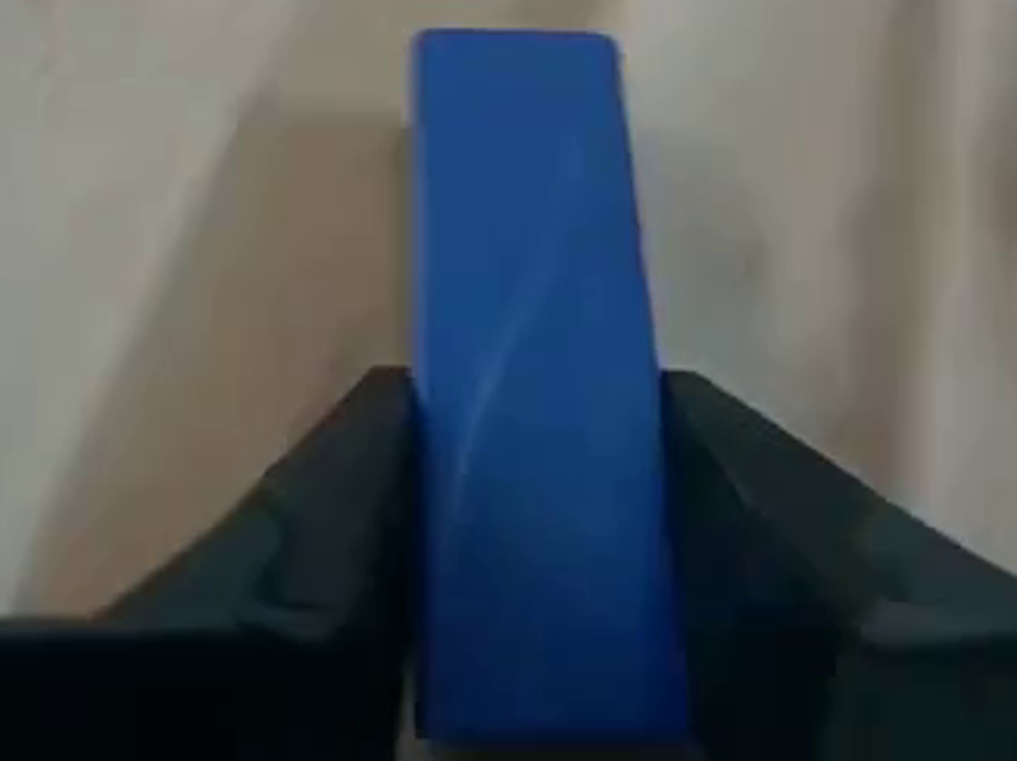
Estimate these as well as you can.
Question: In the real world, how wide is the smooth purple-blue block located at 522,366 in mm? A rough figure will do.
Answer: 23 millimeters

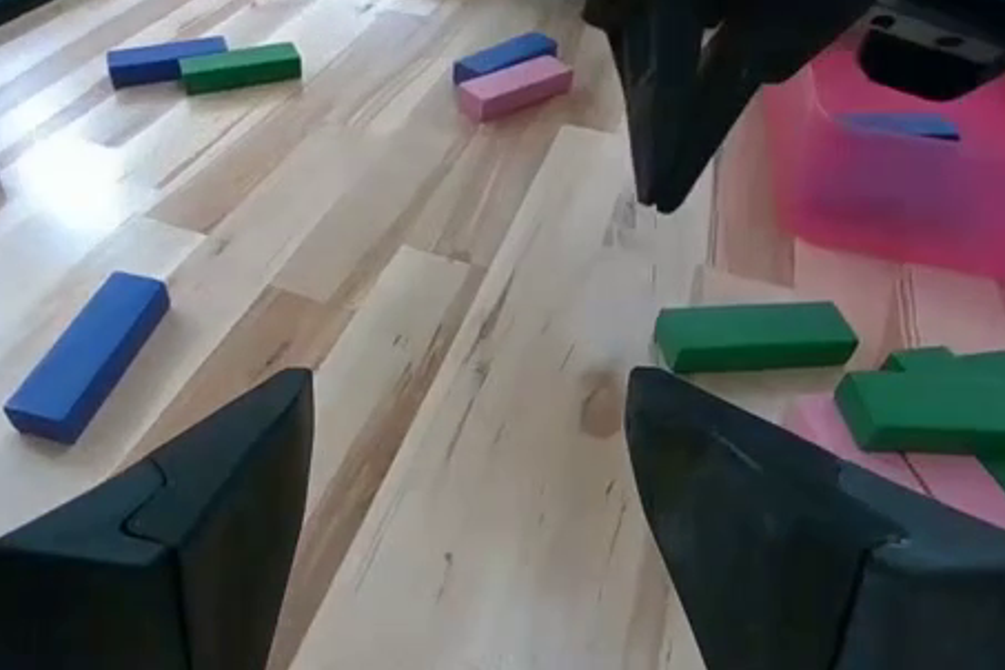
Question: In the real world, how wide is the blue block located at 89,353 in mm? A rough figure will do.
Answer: 28 millimeters

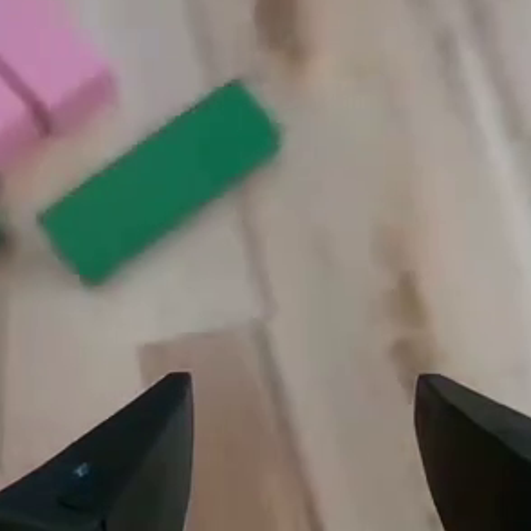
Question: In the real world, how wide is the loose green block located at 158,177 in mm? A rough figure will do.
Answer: 27 millimeters

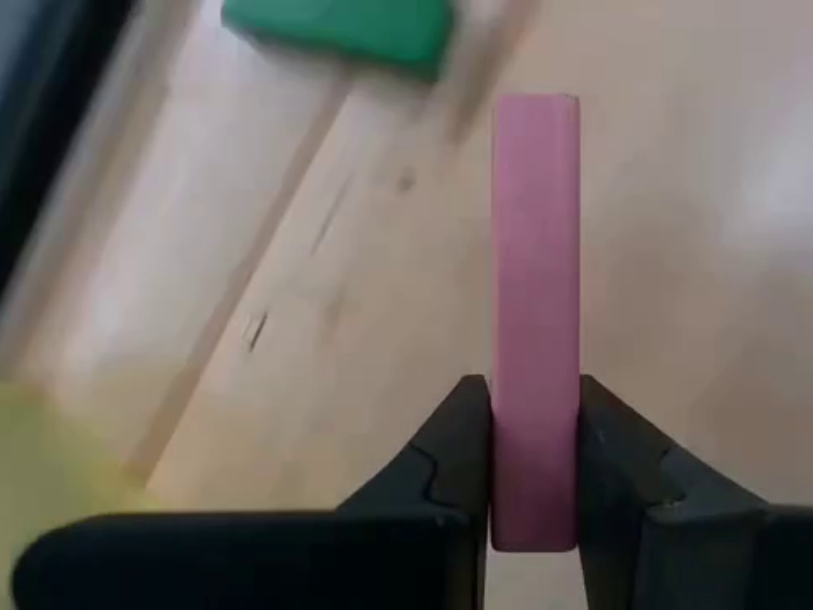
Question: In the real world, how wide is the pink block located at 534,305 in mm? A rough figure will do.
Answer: 12 millimeters

